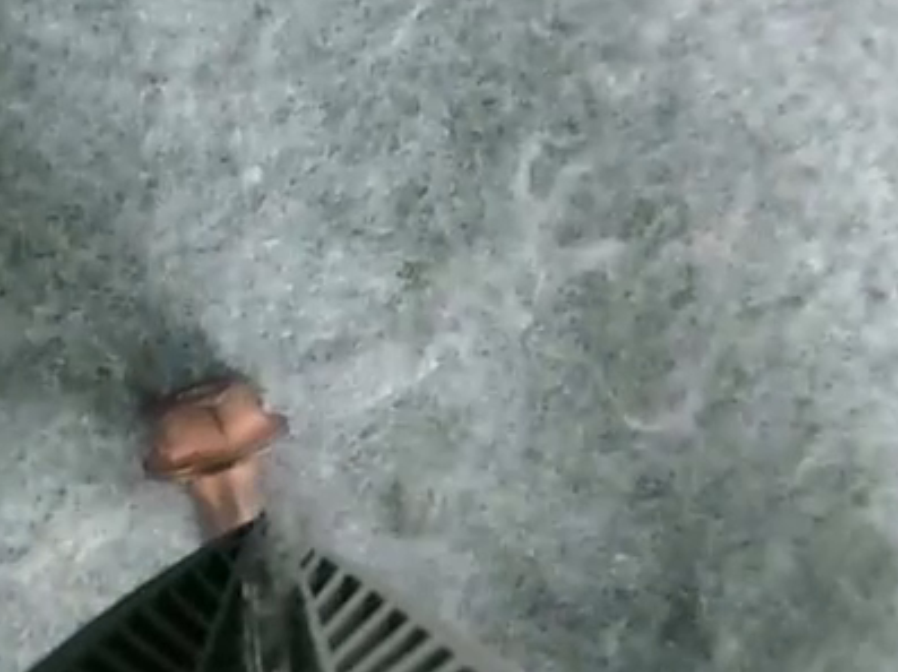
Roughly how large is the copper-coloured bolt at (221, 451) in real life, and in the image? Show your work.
Physical size ≈ 2.0 cm
Endpoints: (166, 394), (264, 495)
Apparent size = √((264 - 166)² + (495 - 394)²) = 141 px
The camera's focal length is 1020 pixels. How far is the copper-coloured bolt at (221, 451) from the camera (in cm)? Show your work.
Distance = focal length × physical size / apparent size = 1020 × 2.0 / 141 = 14.5 cm
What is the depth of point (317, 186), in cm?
14.7
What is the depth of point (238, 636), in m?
0.119
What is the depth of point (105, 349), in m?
0.142
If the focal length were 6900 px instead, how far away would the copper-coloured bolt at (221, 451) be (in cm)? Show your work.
Distance = focal length × physical size / apparent size = 6900 × 2.0 / 141 = 97.9 cm
